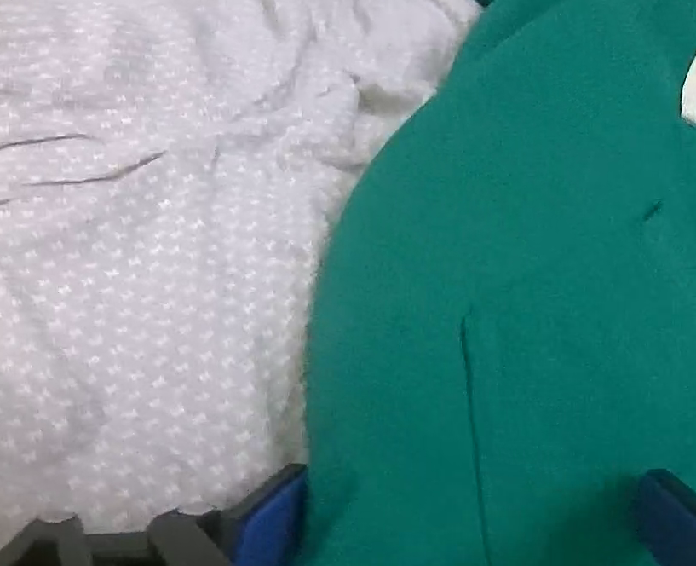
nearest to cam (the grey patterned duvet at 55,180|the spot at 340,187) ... The grey patterned duvet at 55,180
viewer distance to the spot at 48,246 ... 7.1 inches
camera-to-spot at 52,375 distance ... 6.3 inches
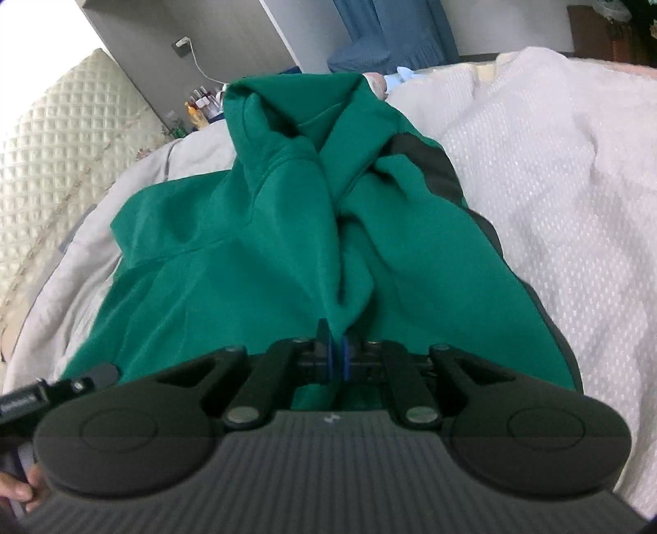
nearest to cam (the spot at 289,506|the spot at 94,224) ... The spot at 289,506
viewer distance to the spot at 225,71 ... 49.5 inches
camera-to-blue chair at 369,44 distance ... 47.8 inches
